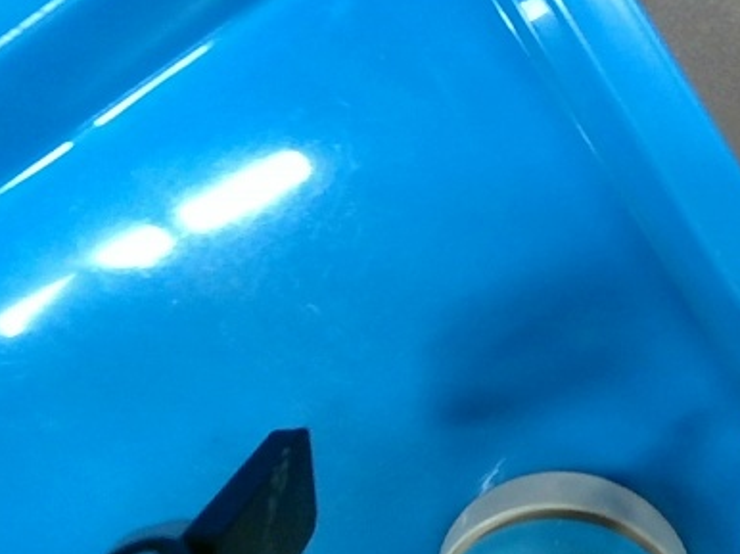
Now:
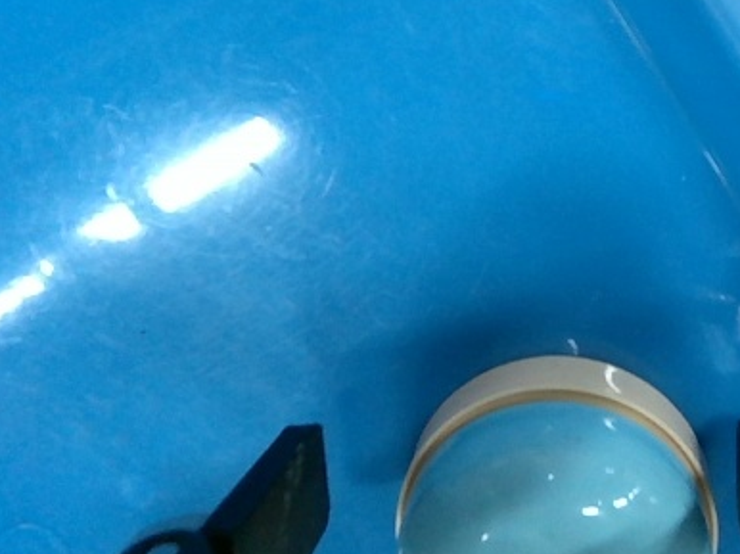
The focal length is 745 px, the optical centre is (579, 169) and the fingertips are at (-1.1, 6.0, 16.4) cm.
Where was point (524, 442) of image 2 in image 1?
out of view
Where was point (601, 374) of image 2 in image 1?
[597, 491]
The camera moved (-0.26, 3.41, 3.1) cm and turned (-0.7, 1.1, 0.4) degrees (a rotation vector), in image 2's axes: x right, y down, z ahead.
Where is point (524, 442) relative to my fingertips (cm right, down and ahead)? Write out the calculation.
Match in image 1: out of view, so can't triangulate
Depth by eye ≈ 13.1 cm
Right of the camera = (x − centre x) × depth / focal length = (524 − 579) × 13.1 / 745 = -1.0 cm
Down from the camera = (y − centre y) × depth / focal length = (442 − 169) × 13.1 / 745 = 4.8 cm
From the fingertips = (right, down, depth) − fingertips = (-1.0, 4.8, 13.1) − (-1.1, 6.0, 16.4) = (0.1, -1.2, -3.3) cm
Would the fingertips close on that exact spot? maybe
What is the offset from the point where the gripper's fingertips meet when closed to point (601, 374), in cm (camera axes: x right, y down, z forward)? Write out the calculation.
Match in image 1: (597, 491)
Lens distortion: small
Corrected for the turn = (597, 491) rotated by (0.7, -1.1, -0.4) degrees = (585, 480)
Shift in y = 480 − 374 = 106 px
Pixels from centre = 480 − 169 = 311 px
Depth = (focal length × move down − pixels from centre × move ahead) / shift = (745 × 3.41 − 311 × 3.1) / 106 = (2540.45 − 964.1) / 106 = 1576.35 / 106 = 14.9 cm
Right of the camera = (x − centre x) × depth / focal length = (601 − 579) × 14.9 / 745 = 0.4 cm
Down from the camera = (y − centre y) × depth / focal length = (374 − 169) × 14.9 / 745 = 4.1 cm
From the fingertips = (right, down, depth) − fingertips = (0.4, 4.1, 14.9) − (-1.1, 6.0, 16.4) = (1.5, -1.9, -1.5) cm
Would the fingertips close on that exact spot? no
